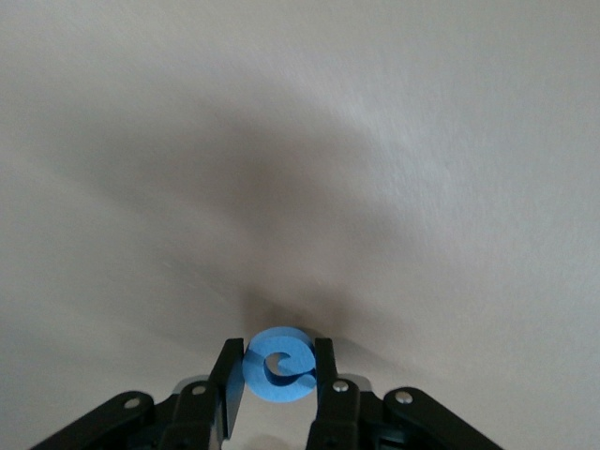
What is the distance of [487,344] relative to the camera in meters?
0.160

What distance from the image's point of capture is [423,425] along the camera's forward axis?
96 millimetres

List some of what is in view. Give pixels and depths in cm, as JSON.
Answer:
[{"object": "blue letter", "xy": [279, 365], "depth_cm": 14.9}]

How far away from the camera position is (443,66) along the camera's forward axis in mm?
137

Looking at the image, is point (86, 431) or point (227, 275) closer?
point (86, 431)

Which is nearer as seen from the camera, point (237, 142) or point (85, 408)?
point (237, 142)

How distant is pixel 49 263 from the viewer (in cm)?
15.7

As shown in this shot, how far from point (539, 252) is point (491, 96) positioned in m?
0.068

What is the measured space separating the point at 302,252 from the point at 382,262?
3.4 cm

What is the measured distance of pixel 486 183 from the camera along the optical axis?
14.5 centimetres

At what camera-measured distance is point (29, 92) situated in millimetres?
143

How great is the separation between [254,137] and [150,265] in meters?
0.071

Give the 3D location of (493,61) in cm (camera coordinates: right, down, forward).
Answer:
(7.2, -6.2, 13.5)

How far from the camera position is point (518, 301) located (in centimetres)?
15.5

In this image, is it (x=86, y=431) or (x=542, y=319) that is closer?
(x=86, y=431)

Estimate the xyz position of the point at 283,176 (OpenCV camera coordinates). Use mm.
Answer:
(-8, -20, 147)

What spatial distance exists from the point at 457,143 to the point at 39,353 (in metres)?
0.206

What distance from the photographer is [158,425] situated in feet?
0.348
